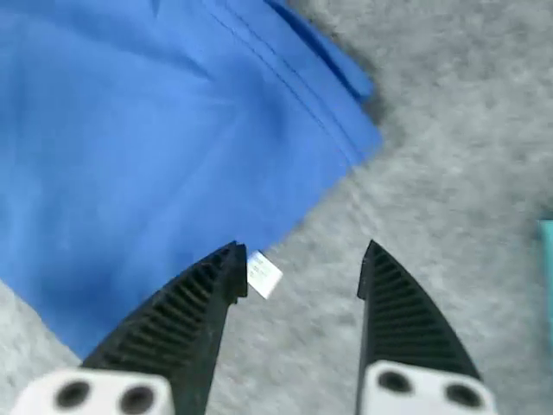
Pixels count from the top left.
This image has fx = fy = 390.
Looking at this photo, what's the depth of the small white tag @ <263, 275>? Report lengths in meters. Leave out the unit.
0.199
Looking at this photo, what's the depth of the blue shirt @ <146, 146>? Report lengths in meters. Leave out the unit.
0.187
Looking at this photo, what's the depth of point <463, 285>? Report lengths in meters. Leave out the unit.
0.183
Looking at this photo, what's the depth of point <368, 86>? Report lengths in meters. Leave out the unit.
0.162
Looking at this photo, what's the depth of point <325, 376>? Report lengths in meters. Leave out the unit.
0.212
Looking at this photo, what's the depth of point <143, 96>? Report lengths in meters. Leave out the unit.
0.180
